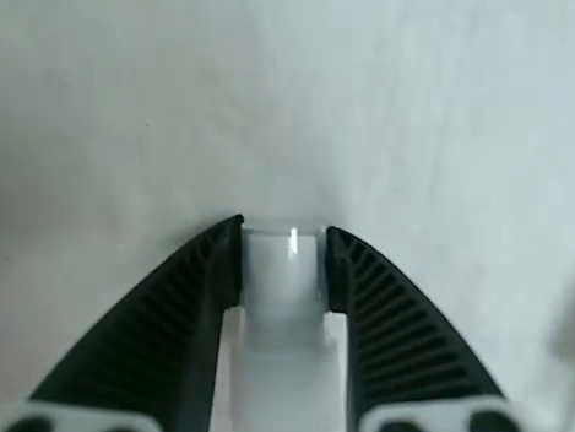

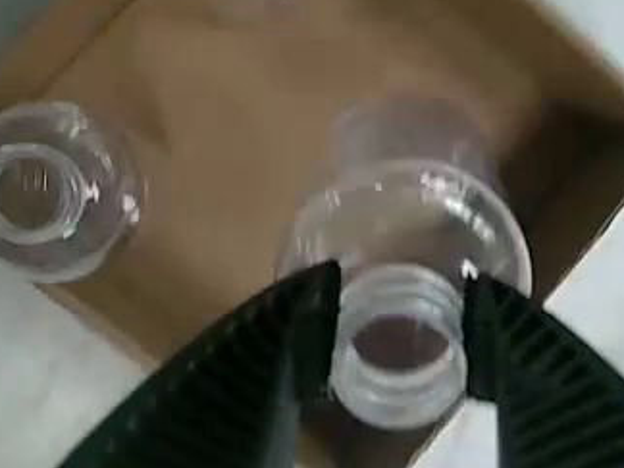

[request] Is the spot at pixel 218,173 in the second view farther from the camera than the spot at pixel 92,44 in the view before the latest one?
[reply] Yes
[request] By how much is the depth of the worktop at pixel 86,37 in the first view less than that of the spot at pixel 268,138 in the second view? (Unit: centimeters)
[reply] 15.7 centimetres
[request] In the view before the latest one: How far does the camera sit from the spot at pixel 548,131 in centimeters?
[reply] 14.9 centimetres
